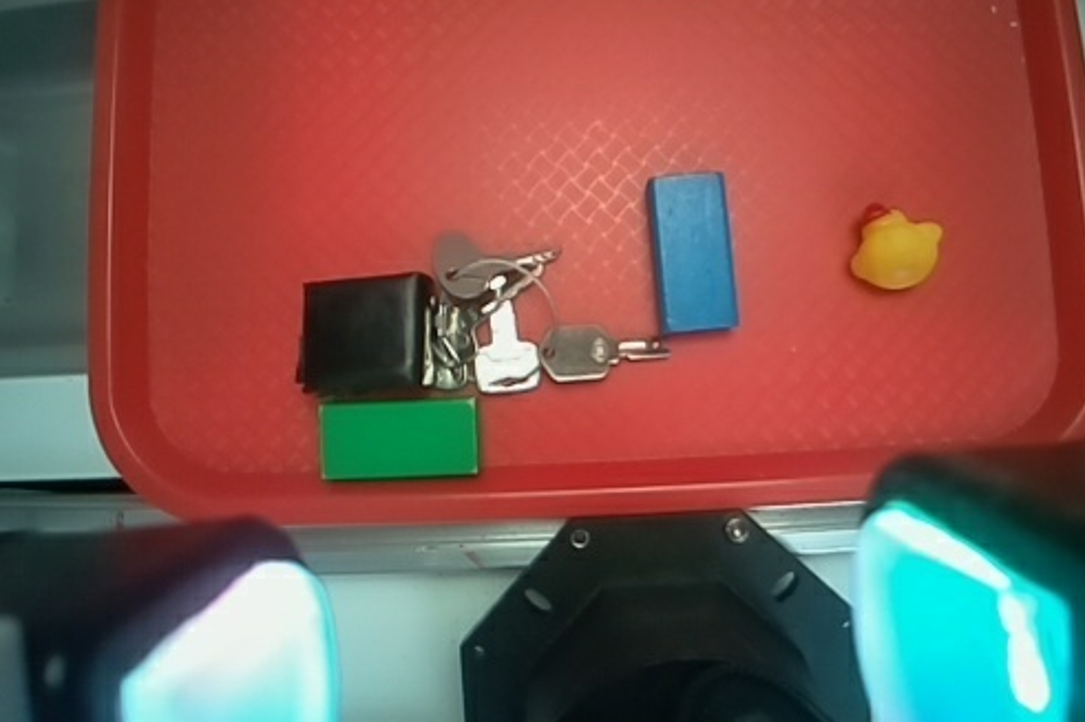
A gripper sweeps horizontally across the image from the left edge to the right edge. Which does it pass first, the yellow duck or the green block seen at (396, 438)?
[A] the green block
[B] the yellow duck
A
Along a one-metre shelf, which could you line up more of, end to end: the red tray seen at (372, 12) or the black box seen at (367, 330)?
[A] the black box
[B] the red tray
A
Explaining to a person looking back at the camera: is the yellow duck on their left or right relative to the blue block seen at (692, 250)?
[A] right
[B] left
B
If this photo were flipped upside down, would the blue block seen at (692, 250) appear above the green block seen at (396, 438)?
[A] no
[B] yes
A
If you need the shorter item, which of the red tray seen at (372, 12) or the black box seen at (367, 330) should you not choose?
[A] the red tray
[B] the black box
A
